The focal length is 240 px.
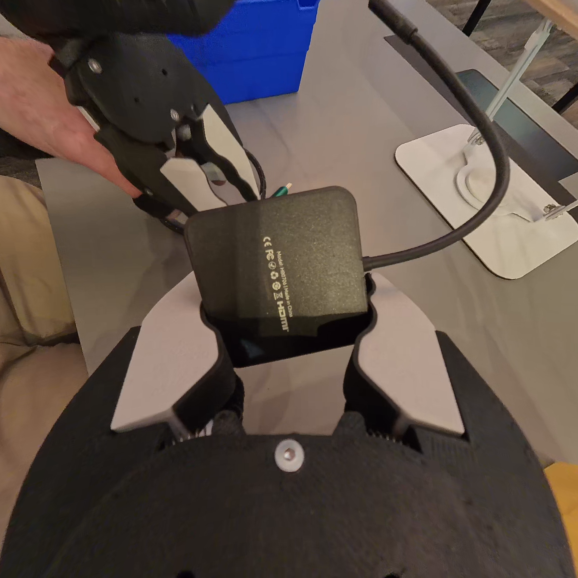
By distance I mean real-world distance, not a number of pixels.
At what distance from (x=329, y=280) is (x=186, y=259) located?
201mm

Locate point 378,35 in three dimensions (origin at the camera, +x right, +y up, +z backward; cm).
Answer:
(16.6, 47.0, -44.9)

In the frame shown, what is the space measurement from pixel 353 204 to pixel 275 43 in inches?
13.31

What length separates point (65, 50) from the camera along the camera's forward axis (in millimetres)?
118

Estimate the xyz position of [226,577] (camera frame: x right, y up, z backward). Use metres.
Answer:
(-0.009, -0.043, -0.036)

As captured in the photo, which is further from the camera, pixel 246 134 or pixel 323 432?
pixel 246 134

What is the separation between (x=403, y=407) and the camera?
2.45 inches

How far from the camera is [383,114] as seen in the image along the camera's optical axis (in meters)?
0.37

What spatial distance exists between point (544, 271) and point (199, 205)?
15.44 inches

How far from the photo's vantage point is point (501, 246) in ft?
0.96

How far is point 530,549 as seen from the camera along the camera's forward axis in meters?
0.04

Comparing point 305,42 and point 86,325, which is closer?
point 86,325

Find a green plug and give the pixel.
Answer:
(282,190)

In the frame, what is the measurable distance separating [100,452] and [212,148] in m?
0.20

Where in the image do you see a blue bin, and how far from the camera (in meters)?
[250,53], 0.290 meters

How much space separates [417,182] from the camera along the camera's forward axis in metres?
0.32

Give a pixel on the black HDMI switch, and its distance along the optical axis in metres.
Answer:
[275, 250], 0.085 metres

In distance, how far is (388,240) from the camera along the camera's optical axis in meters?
0.28

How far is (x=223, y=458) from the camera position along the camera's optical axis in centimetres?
4.9

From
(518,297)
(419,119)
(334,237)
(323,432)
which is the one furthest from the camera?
(419,119)
